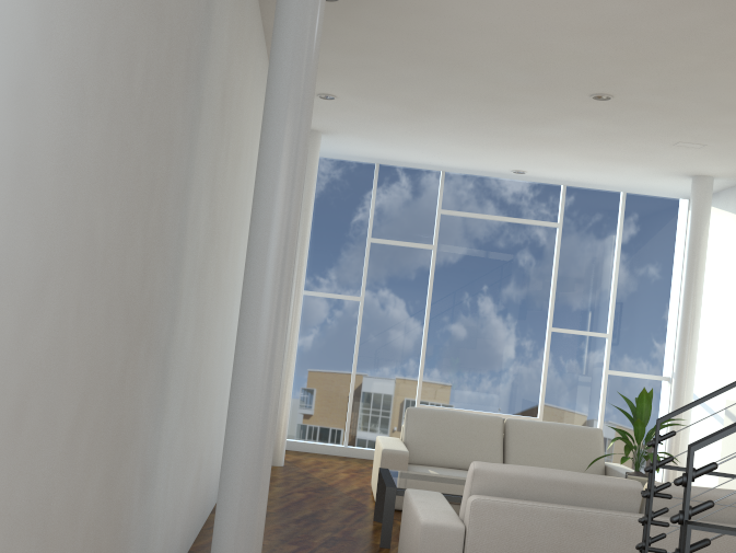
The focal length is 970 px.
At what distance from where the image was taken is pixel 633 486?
3.53m

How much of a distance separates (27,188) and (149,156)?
2.85ft

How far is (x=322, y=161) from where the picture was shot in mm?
8013

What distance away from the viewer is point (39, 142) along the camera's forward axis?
135 centimetres

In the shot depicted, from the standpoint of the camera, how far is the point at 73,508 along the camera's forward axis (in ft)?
5.96

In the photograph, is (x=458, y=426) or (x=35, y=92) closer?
(x=35, y=92)

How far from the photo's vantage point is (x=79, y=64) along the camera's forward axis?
1.51m

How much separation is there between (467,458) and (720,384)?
2287 mm

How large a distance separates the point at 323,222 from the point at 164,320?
17.5ft

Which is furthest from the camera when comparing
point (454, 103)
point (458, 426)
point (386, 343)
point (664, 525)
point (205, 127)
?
point (386, 343)

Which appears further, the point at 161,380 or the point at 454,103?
the point at 454,103

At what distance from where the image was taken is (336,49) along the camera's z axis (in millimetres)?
4951

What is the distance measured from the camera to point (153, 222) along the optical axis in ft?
7.63

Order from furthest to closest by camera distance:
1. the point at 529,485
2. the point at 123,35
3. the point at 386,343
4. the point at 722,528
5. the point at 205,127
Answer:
the point at 386,343 → the point at 529,485 → the point at 205,127 → the point at 123,35 → the point at 722,528

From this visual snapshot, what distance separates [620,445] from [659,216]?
6.27ft

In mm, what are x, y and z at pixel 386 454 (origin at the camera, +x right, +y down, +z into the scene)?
(106, 1028, 5589)

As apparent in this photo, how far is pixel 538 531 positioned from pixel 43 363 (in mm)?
2370

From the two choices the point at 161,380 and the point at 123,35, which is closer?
the point at 123,35

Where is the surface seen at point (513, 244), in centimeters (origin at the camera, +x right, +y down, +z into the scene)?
(120, -26, 806)

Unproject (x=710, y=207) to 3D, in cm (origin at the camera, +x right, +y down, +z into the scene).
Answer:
(246, -50, 711)

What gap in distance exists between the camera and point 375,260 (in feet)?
26.2

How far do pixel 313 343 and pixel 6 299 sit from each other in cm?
666

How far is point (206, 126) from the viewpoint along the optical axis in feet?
10.1
